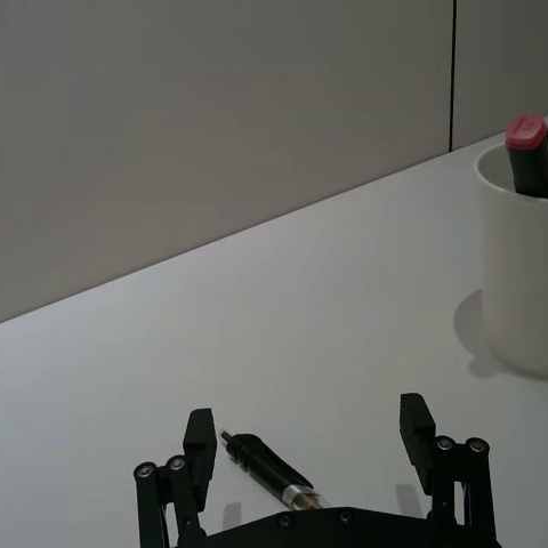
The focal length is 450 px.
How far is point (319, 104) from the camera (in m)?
0.45
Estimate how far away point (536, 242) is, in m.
0.21
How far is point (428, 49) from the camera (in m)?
0.47
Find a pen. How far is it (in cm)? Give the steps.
Location: (250, 453)
Edges: (260, 482), (281, 459)
Size in pixels = √((281 - 260)² + (482 - 459)²) = 31 px
True size ≈ 1.6 cm
Depth = focal length × true size / size in pixels = 450 × 1.6 / 31 = 23.2 cm
